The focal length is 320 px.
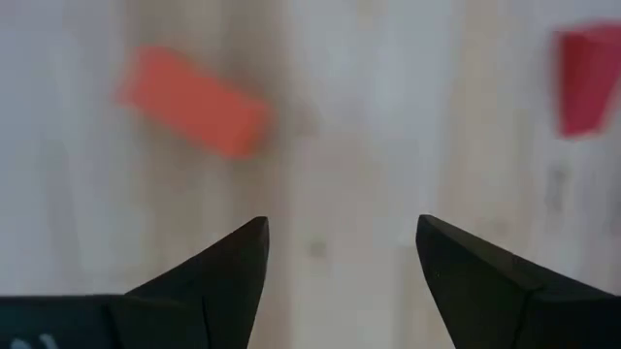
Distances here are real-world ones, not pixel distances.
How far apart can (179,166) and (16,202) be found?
89 mm

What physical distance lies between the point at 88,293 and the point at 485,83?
0.839ft

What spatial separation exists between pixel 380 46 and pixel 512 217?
13.1 centimetres

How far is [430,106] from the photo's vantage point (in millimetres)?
173

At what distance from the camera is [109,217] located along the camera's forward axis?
173mm

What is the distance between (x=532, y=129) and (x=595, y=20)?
6.4 centimetres

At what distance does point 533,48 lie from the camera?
6.69 inches

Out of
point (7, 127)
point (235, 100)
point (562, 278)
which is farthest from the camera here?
point (7, 127)

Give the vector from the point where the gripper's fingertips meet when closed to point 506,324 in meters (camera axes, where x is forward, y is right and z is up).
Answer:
(-0.046, 0.029, -0.012)

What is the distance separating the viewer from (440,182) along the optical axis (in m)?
0.183

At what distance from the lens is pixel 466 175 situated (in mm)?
184

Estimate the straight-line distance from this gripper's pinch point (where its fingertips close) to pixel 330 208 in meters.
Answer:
0.073

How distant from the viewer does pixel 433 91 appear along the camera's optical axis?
0.562ft

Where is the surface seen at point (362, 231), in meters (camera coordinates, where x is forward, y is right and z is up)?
(0.187, 0.028, -0.032)

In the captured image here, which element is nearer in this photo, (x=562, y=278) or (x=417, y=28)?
(x=562, y=278)

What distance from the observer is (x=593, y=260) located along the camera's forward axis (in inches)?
8.01

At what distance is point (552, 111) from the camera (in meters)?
0.179

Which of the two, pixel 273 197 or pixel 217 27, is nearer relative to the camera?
pixel 217 27

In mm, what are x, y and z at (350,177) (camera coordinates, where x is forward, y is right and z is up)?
(179, 21, -1)

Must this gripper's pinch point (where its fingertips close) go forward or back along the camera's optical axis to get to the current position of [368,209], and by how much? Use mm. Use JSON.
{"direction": "forward", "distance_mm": 75}

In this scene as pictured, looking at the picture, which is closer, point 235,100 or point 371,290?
point 235,100

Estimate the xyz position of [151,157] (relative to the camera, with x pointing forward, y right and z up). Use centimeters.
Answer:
(16.8, -8.7, 1.0)

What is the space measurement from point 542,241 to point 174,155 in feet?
0.749

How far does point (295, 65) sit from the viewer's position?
16.3cm

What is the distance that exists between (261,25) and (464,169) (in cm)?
13.7

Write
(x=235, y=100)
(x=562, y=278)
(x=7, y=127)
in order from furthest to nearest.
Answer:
1. (x=7, y=127)
2. (x=235, y=100)
3. (x=562, y=278)

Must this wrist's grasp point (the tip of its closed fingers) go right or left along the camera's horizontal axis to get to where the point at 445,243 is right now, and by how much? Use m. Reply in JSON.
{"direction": "right", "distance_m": 0.025}
